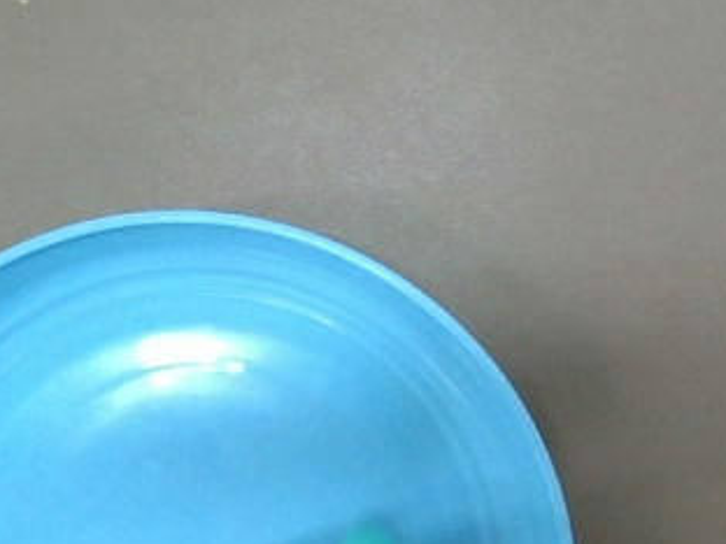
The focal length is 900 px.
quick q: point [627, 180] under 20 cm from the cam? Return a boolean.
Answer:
false
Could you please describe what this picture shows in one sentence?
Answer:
The picture shows part of a shiny blue round dish on a plain grey-brown surface, with a small bit of something green at the bottom edge.
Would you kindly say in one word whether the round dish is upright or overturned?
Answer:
Upright
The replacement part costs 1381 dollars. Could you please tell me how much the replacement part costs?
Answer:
1381 dollars
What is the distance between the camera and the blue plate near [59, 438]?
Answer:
24.4 cm
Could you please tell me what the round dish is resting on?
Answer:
The round dish is resting on a grey-brown surface.
